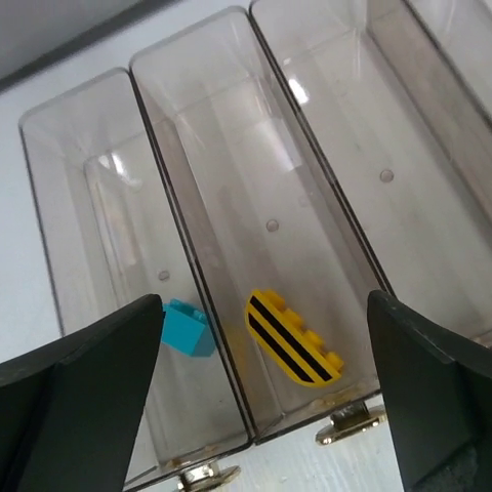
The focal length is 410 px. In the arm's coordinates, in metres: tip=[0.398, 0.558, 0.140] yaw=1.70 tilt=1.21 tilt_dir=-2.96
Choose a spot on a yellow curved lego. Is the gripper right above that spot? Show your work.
Yellow curved lego: pixel (295, 349)
Going straight down, the gripper lands at: (287, 326)
Gap right in the picture ≈ 0.004 m
Gap up in the picture ≈ -0.011 m
Picture right, in the arm's axes = (cos(yaw), sin(yaw)) = (cos(1.70), sin(1.70)) = (-0.129, 0.992)
Picture up, in the arm's axes = (-sin(yaw), cos(yaw)) = (-0.992, -0.129)
Move = gap right · picture right + gap up · picture up = 0.004 · (-0.129, 0.992) + (-0.011) · (-0.992, -0.129) = (0.010, 0.005) m
Target = tip + move = (0.398, 0.558) + (0.010, 0.005) = (0.408, 0.563) m
Distance to move = √(0.010² + 0.005²) = 0.011 m
Lined up (within 0.02 m)? 0.011 < 0.02, so yes
